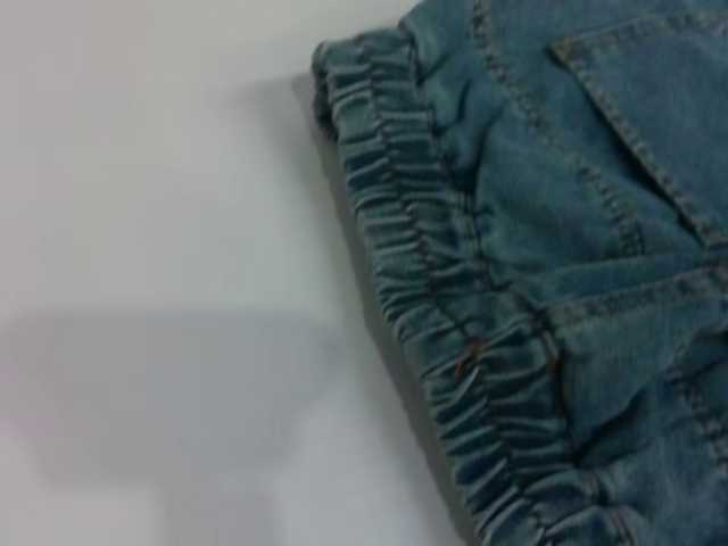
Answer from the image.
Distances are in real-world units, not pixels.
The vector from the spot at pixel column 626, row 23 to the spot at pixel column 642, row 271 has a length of 190 mm.
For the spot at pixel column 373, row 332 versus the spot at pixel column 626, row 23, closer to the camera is the spot at pixel column 373, row 332.
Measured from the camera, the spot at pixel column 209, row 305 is 274 mm away.
